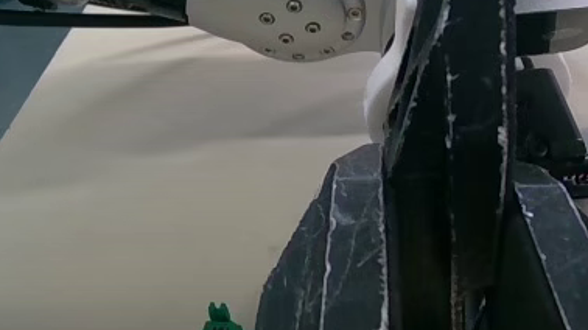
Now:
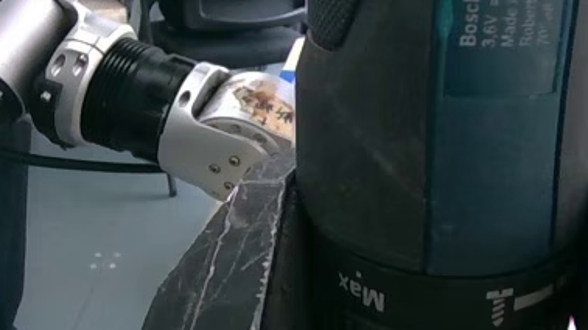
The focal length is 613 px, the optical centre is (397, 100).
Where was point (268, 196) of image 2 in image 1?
on the gripper
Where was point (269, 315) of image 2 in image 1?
on the gripper
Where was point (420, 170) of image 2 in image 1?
moved
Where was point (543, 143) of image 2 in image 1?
moved
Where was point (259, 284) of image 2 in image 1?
on the gripper
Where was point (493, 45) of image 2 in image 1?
moved
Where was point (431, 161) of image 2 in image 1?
moved
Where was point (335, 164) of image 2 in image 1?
on the gripper
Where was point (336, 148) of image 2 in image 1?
on the gripper
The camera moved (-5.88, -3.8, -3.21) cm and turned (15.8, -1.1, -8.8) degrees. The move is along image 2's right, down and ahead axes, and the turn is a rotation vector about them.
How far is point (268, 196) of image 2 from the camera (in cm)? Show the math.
In image 1: it moves with the camera, so can't triangulate
Depth by eye ≈ 7.5 cm
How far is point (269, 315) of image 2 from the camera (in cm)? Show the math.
In image 1: it moves with the camera, so can't triangulate
Depth by eye ≈ 6.1 cm
